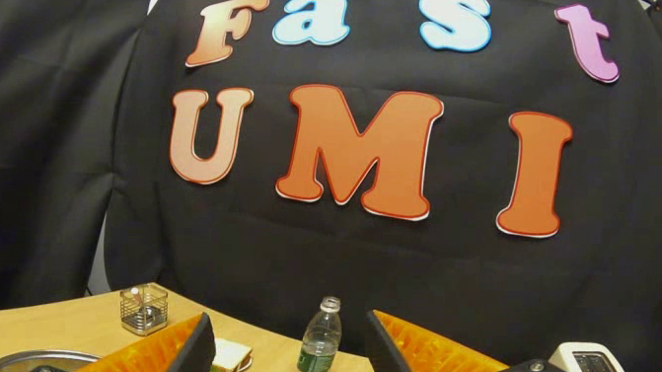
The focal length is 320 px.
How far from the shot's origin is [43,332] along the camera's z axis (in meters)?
0.35

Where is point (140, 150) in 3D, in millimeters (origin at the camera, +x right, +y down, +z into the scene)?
(-586, -125, 845)

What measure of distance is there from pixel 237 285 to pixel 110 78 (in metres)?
0.87

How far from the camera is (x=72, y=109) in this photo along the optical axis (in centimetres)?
69.7

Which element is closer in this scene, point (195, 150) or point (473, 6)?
point (473, 6)

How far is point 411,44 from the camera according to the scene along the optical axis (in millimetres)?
627

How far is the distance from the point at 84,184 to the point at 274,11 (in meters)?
0.83

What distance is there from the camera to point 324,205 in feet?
2.27

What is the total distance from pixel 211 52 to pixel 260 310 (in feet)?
2.67

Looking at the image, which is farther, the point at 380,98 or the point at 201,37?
the point at 201,37

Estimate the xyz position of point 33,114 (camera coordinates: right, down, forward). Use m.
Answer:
(-0.832, -0.229, 0.568)

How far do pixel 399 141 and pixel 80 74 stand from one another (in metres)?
0.97

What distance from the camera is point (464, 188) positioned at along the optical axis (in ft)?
1.96

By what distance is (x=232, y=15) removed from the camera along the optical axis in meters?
0.78

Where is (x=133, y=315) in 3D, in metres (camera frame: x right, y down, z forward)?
(-0.404, 0.317, 0.517)

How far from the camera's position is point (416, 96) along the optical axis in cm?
62.0

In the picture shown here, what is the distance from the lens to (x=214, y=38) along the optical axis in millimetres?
784

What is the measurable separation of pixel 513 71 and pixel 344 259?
597 mm

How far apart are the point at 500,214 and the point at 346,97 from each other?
0.43 meters

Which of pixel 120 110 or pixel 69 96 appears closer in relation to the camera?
pixel 69 96

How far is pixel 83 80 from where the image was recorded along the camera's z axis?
2.343 feet
